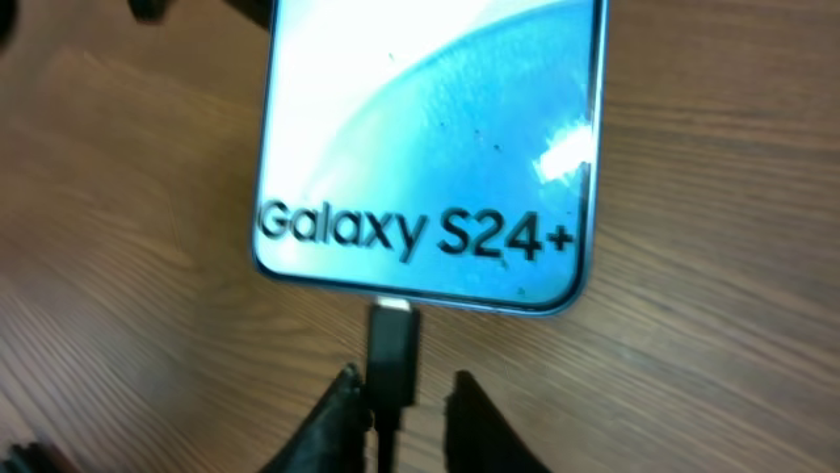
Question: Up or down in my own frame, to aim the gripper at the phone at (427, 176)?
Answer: up

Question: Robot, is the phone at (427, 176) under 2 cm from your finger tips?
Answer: no

